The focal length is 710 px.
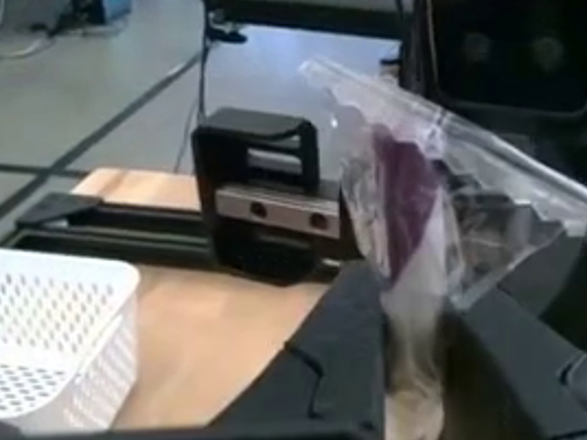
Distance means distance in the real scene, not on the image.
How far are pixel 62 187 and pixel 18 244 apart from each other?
7.113 ft

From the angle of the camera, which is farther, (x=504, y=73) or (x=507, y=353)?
(x=504, y=73)

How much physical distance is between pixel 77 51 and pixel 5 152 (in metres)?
1.504

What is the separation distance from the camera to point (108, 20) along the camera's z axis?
477.4 centimetres

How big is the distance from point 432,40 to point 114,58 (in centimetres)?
421.8

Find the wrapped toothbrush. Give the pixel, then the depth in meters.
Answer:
[401, 257], 0.090 meters

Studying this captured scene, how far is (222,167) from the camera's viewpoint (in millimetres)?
225

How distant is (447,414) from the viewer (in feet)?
0.303

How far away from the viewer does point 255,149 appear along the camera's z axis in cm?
21.9

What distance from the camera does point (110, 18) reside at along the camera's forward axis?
4.780m

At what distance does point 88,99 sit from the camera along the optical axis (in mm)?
3561

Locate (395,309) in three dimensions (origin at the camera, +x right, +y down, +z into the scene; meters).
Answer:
(0.013, 0.011, 0.089)

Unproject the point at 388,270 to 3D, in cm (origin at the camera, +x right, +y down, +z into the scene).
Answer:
(1.2, 0.6, 9.1)

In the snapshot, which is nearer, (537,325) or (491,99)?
(537,325)

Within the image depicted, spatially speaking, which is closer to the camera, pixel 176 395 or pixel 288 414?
pixel 288 414

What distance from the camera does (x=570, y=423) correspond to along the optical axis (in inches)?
2.38

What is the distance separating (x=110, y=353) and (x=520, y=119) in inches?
13.21

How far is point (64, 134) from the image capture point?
3.160m
